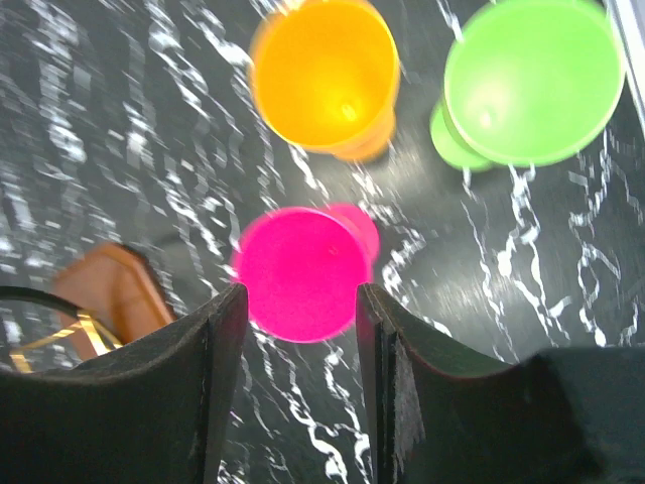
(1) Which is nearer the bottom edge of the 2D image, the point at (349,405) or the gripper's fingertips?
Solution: the point at (349,405)
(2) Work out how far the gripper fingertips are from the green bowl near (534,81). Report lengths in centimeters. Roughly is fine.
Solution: ~17 centimeters
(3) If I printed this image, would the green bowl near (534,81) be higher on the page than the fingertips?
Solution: yes
